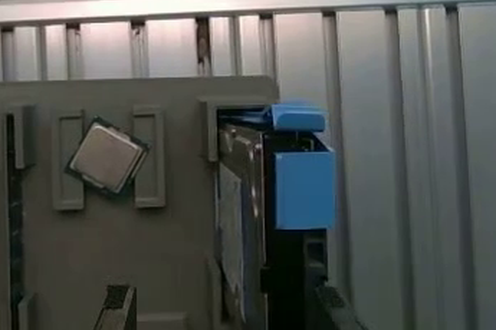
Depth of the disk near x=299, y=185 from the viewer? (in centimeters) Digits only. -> 19.3
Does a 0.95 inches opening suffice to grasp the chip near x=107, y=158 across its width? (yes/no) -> no
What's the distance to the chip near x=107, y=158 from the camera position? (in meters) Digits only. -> 0.328
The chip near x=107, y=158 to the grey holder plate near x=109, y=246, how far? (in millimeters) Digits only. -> 54
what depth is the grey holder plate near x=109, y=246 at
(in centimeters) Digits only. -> 33.8
